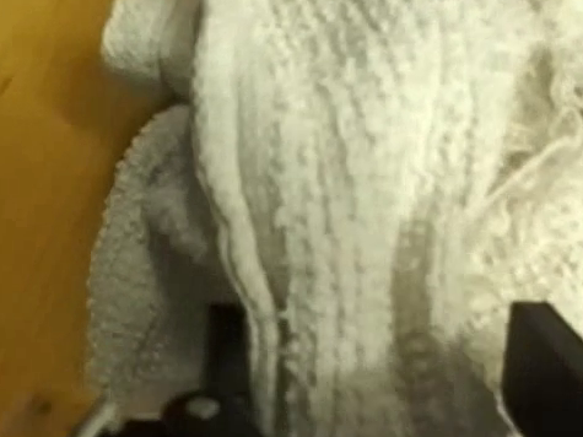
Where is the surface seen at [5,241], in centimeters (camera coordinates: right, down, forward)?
(-9.0, 0.7, 27.9)

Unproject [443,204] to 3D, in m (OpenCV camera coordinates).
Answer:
(0.029, -0.003, 0.174)

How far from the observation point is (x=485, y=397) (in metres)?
0.169

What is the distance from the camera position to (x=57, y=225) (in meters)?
0.278

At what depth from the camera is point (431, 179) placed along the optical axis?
0.176 meters

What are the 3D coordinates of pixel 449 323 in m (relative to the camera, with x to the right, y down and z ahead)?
(0.029, 0.020, 0.169)

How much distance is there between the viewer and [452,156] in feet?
0.580

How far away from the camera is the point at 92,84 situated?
0.274 m

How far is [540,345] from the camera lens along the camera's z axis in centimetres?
14.5

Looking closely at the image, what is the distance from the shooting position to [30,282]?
0.917ft

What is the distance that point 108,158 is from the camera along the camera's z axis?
275 millimetres

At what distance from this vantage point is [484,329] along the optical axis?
17.3 cm

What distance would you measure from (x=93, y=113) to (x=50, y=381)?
0.086 metres
